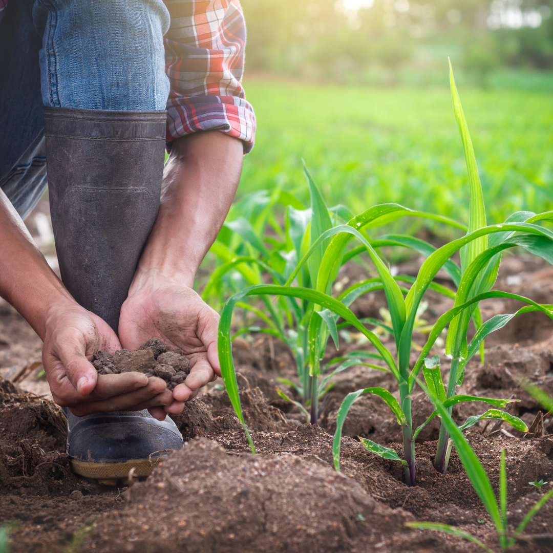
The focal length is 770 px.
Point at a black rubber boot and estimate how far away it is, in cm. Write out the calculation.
Location: (105, 257)
Opposite edges: (99, 110), (116, 481)
Size in the image = sqrt((116 - 99)**2 + (481 - 110)**2) = 371 px
Real size ~ 38.7 cm
Distance = focal length * real size / size in the image = 770 * 38.7 / 371 = 80.3 cm
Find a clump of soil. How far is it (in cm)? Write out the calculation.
Location: (146, 362)
Opposite edges: (92, 359), (189, 365)
Size in the image = sqrt((189 - 92)**2 + (365 - 359)**2) = 97 px
Real size ~ 9.2 cm
Distance = focal length * real size / size in the image = 770 * 9.2 / 97 = 73.0 cm
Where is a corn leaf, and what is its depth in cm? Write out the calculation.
Location: (472, 182)
Opposite edges: (450, 63), (470, 262)
Size in the image = sqrt((470 - 450)**2 + (262 - 63)**2) = 200 px
Real size ~ 17.9 cm
Distance = focal length * real size / size in the image = 770 * 17.9 / 200 = 68.9 cm
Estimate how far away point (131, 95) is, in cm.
80.6
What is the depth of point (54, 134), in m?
0.804
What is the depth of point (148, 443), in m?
0.741
